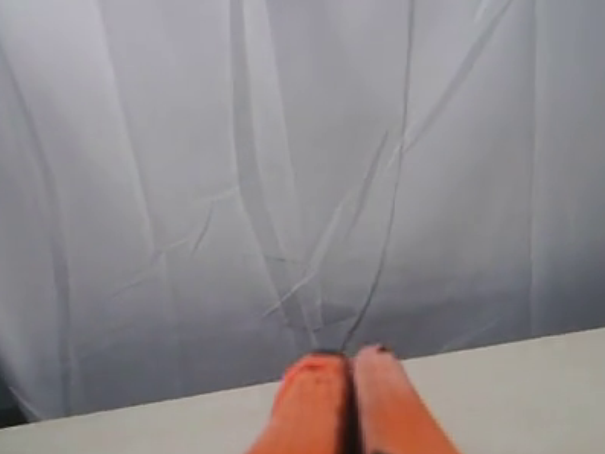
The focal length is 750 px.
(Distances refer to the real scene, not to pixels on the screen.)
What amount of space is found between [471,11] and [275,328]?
387 millimetres

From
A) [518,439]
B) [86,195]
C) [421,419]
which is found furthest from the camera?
[86,195]

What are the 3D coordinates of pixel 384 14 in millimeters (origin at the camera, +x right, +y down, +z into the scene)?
(77, -199, 693)

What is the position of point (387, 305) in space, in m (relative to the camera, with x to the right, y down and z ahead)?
(0.095, 0.088, 0.835)

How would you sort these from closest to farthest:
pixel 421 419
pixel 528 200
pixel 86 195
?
pixel 421 419, pixel 86 195, pixel 528 200

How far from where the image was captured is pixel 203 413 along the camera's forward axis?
699 millimetres

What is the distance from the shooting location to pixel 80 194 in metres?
0.72

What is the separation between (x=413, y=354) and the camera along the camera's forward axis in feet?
2.84

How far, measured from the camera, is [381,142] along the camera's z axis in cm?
75.4

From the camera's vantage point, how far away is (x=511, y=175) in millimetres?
797

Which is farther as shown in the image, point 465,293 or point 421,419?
point 465,293

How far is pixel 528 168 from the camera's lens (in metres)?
0.80

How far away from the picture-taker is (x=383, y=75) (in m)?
0.72

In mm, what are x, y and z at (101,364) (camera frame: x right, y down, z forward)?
(-203, 139, 780)

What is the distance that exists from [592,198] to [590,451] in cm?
31.5

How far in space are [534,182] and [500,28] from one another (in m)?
0.18

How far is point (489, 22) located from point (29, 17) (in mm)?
417

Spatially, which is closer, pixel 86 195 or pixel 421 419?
pixel 421 419

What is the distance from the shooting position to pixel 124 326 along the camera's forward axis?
0.78 meters

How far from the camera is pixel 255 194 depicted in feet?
2.48

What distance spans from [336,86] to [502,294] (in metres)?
0.32

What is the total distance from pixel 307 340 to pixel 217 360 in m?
0.10

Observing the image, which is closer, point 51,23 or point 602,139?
point 51,23
